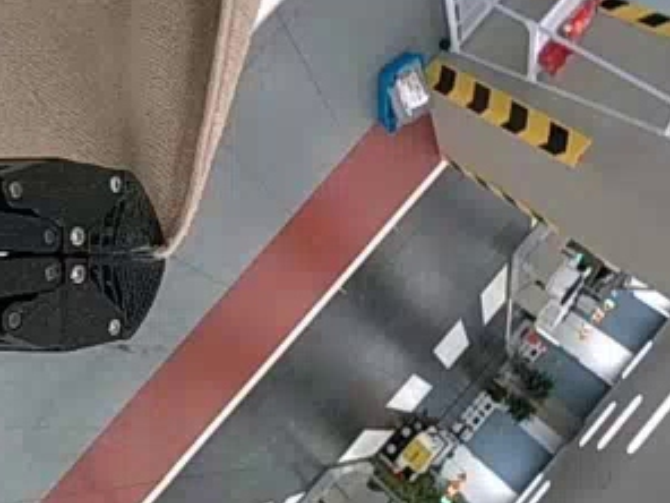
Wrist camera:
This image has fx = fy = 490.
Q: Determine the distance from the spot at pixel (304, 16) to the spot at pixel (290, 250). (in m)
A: 1.11 meters
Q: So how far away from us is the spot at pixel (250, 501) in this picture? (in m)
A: 4.48 meters
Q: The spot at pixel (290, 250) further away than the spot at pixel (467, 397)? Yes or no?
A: no
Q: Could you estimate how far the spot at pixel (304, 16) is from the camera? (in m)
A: 1.58 meters
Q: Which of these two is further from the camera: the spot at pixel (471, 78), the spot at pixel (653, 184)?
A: the spot at pixel (471, 78)
